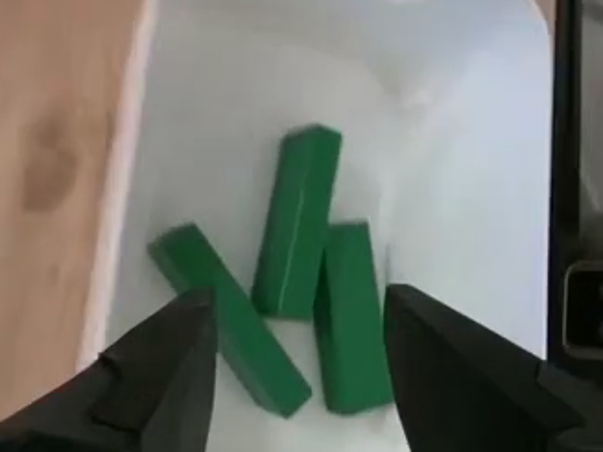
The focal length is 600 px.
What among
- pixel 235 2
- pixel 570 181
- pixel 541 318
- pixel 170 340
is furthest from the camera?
pixel 570 181

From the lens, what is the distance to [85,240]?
0.209 meters

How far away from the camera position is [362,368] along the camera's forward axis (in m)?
0.234

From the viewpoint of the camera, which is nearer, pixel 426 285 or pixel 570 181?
pixel 426 285

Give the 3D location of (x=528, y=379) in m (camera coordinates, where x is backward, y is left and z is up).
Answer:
(-0.073, -0.027, -0.018)

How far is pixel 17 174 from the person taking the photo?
200 millimetres

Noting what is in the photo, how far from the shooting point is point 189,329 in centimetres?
8.4

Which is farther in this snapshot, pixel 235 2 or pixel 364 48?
pixel 364 48

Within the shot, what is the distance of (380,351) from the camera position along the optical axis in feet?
0.781

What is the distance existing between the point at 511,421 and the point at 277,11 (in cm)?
19.7

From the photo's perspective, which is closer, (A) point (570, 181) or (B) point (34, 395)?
(B) point (34, 395)

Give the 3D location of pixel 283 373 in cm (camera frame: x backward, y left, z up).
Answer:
(-21.9, 0.7, -5.4)

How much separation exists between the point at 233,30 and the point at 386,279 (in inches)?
4.88

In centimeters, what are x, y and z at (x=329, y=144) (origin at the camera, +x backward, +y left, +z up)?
(-23.1, -1.0, 3.1)

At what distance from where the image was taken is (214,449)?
0.731 ft

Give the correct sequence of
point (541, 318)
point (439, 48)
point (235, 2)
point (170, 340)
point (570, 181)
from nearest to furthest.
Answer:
point (170, 340) → point (541, 318) → point (235, 2) → point (439, 48) → point (570, 181)

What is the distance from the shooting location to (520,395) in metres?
0.069

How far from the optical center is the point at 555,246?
1.035 ft

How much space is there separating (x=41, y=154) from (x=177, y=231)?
5.6cm

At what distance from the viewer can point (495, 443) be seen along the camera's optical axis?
0.236 feet

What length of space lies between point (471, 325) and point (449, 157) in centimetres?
16.7

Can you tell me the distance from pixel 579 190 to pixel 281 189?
18.3cm

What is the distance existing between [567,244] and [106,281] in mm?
247
